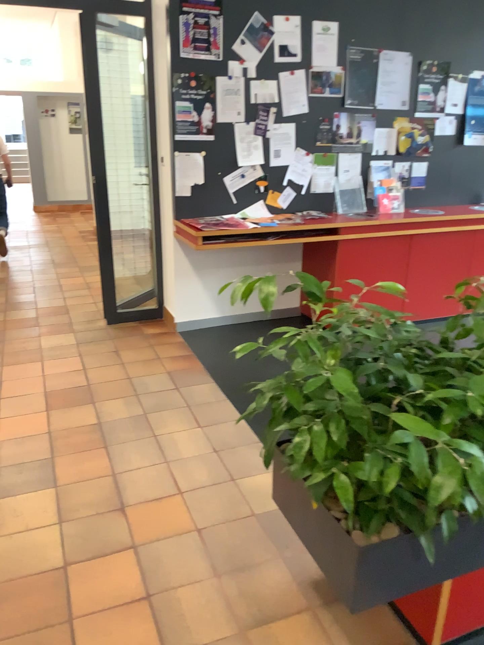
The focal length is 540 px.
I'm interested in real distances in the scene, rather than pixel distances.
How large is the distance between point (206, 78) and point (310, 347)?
9.24 feet

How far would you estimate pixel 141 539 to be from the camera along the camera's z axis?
6.80 ft

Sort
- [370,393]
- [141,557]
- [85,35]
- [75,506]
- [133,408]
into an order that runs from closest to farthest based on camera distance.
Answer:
1. [370,393]
2. [141,557]
3. [75,506]
4. [133,408]
5. [85,35]

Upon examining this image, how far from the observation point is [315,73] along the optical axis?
3.99 metres

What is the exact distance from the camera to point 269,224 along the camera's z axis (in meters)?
3.91

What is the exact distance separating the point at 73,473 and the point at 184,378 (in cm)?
112

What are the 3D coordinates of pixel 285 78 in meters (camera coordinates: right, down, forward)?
(0.32, -1.74, 3.93)

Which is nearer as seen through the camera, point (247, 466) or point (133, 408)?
point (247, 466)

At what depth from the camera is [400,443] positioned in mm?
1245

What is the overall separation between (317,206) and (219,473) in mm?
2520

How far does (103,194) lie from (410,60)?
2648 mm

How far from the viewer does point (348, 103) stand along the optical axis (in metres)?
4.18

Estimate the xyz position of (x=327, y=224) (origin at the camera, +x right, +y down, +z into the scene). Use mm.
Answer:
(639, -672, 3953)

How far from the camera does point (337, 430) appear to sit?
1.33 m

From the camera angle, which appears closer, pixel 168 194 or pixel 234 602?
pixel 234 602

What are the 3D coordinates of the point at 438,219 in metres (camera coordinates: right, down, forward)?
(1.56, -0.76, 4.22)

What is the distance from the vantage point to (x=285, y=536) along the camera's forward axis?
207 centimetres

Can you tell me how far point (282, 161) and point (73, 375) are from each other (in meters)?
2.20

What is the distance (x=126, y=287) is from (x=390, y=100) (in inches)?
107

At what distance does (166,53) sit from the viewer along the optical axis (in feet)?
11.7

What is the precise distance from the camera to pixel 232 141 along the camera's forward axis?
3.93 meters

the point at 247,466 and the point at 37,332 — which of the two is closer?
the point at 247,466

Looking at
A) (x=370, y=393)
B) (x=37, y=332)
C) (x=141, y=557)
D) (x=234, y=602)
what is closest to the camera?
(x=370, y=393)
